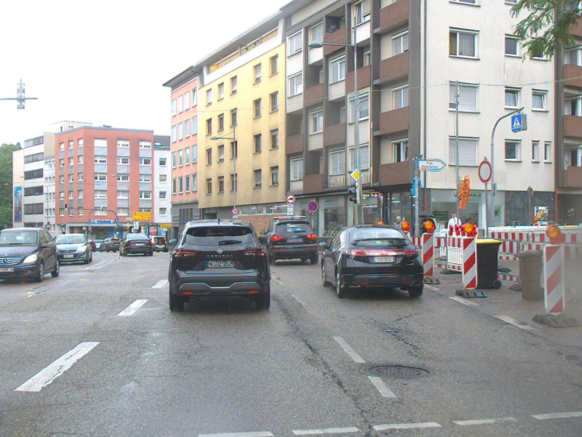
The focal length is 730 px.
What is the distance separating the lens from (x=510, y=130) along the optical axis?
43603 millimetres

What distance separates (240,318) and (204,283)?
810 millimetres

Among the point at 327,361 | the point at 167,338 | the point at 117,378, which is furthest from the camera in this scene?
the point at 167,338

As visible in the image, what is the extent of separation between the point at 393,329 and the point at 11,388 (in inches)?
237

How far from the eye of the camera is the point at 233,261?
40.3ft

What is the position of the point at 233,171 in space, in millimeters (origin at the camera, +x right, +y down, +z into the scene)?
(-5137, -4017, 65342)

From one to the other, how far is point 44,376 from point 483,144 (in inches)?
1519

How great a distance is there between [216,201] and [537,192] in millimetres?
32603

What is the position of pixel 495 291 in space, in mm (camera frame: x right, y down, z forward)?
(4404, 1489, 16150)

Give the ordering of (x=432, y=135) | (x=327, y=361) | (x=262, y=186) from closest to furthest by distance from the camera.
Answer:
1. (x=327, y=361)
2. (x=432, y=135)
3. (x=262, y=186)

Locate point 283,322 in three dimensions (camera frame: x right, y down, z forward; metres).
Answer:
(-0.13, 1.63, 12.14)

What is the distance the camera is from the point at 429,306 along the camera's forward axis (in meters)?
13.9

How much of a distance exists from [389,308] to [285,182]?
140 feet

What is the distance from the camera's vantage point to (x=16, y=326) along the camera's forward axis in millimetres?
11286

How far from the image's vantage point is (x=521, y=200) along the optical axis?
146 feet

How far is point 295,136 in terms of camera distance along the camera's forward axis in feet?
176

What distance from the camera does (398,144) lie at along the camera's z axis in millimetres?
44756

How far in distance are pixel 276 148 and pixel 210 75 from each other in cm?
1785

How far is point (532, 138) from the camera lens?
1761 inches

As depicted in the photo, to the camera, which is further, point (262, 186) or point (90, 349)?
point (262, 186)

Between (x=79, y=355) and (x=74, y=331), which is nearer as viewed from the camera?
(x=79, y=355)

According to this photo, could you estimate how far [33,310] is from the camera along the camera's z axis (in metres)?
13.6

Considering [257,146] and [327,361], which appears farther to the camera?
[257,146]
